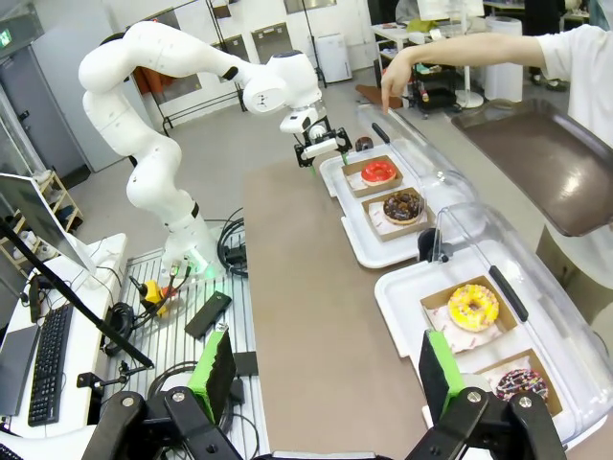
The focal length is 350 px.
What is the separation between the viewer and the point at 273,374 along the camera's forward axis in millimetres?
609

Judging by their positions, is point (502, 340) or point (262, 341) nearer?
point (502, 340)

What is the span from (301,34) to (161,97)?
1912 millimetres

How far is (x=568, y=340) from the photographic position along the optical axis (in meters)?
0.476

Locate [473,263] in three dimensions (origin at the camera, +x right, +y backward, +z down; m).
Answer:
(0.344, -0.661, 0.051)

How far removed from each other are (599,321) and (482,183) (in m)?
1.279

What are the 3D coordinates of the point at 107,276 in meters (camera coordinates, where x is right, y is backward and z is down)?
(-0.670, -1.031, 0.129)

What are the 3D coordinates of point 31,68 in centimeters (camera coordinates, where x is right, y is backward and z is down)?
(-352.6, -300.9, -216.6)

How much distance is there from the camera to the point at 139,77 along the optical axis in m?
3.526

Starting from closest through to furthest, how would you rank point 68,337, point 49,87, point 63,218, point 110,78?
point 110,78 < point 68,337 < point 63,218 < point 49,87

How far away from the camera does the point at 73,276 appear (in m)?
1.078

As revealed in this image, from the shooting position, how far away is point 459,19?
8.501 ft

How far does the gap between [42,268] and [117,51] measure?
49.1 cm

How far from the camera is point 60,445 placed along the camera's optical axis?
0.932ft

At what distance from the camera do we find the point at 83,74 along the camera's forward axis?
2.010 feet

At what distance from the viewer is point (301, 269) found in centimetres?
78.1

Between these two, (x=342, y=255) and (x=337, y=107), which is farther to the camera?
(x=337, y=107)

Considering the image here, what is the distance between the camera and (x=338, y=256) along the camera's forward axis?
0.783 meters

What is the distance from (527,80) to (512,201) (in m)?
2.513

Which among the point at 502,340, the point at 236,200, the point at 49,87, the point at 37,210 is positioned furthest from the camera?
the point at 49,87

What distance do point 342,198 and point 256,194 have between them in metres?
0.285

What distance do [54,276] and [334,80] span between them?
13.728ft
